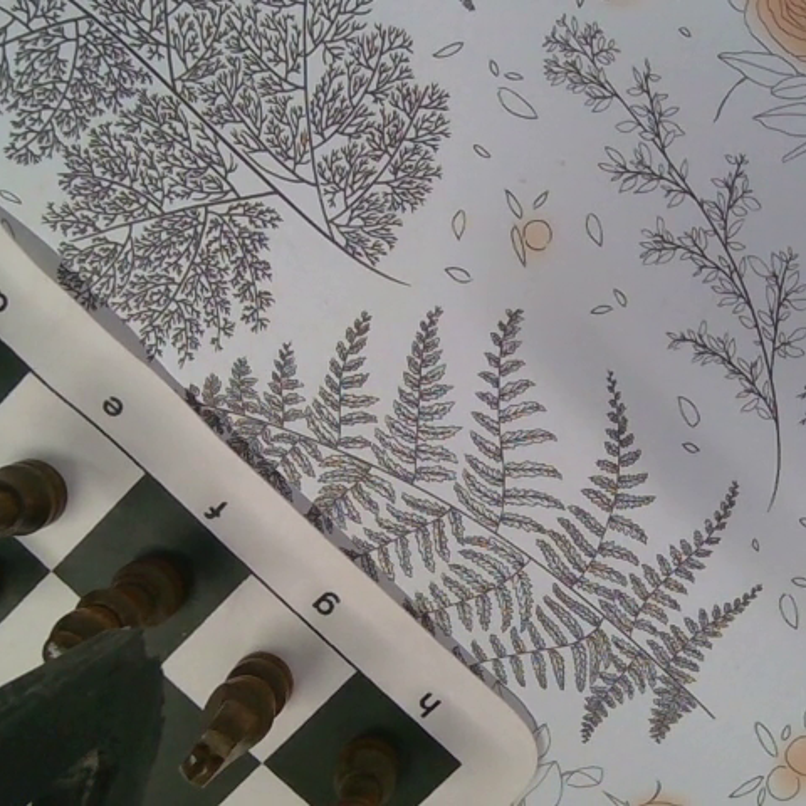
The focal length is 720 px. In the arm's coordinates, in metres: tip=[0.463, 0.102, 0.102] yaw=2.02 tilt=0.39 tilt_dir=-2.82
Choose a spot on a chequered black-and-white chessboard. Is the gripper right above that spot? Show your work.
Chequered black-and-white chessboard: pixel (195, 487)
Where the gripper would land: (491, 523)
Offset right in the picture ≈ -0.075 m
Offset up in the picture ≈ 0.010 m
Picture right, in the arm's axes = (cos(yaw), sin(yaw)) = (cos(2.02), sin(2.02)) = (-0.434, 0.901)
Picture up, in the arm's axes = (-sin(yaw), cos(yaw)) = (-0.901, -0.434)
Move = offset right × picture right + offset up × picture up = -0.075 × (-0.434, 0.901) + 0.010 × (-0.901, -0.434) = (0.024, -0.072) m
New position = tip + move = (0.463, 0.102) + (0.024, -0.072) = (0.487, 0.030) m
Length of the move = √(0.024² + (-0.072)²) = 0.076 m
Lined up (within 0.02 m)? 0.076 ≥ 0.02, so no
